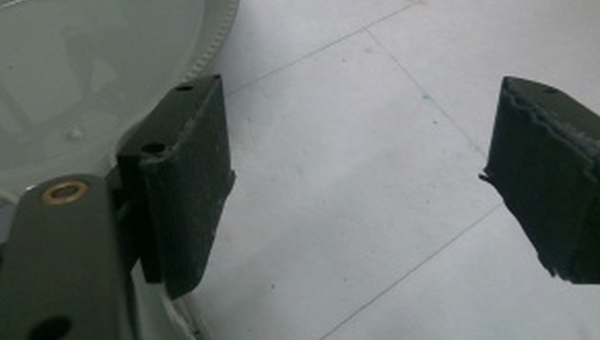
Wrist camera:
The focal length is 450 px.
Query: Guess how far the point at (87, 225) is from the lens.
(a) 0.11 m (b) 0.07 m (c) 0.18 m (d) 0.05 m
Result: (b) 0.07 m
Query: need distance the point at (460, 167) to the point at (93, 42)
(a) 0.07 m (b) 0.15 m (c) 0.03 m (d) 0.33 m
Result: (b) 0.15 m
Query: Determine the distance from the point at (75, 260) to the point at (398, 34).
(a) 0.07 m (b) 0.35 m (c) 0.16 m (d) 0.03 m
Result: (c) 0.16 m
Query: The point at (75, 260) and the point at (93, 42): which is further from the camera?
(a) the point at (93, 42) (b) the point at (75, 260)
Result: (a) the point at (93, 42)
